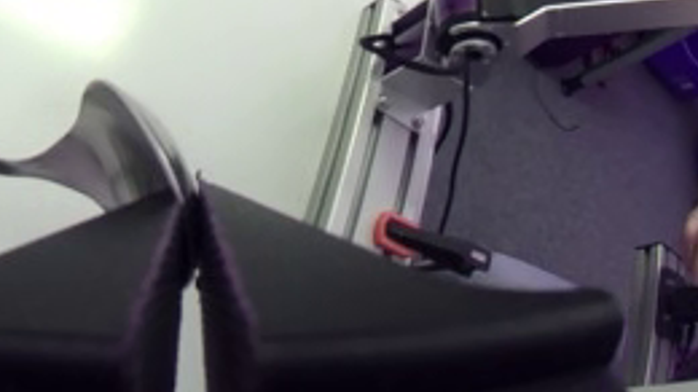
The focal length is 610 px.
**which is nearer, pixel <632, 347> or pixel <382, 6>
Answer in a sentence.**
The closer one is pixel <382, 6>.

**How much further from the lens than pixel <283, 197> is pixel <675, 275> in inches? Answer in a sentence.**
Pixel <675, 275> is 6.9 inches farther back.

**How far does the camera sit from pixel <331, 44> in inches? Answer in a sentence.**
Pixel <331, 44> sits about 21.1 inches away.

